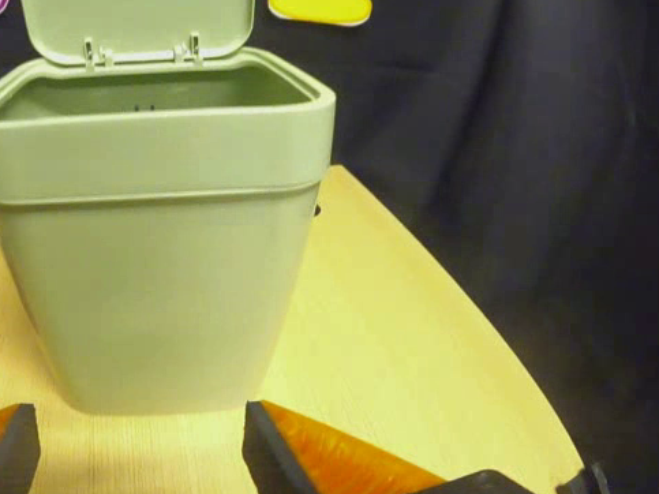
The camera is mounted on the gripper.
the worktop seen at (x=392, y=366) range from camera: 425 millimetres.
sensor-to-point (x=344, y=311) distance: 476 millimetres.
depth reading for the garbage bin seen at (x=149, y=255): 212 millimetres.
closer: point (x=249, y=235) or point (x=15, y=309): Point (x=249, y=235).
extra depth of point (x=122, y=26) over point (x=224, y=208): 72 millimetres.
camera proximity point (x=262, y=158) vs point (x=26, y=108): Point (x=262, y=158).
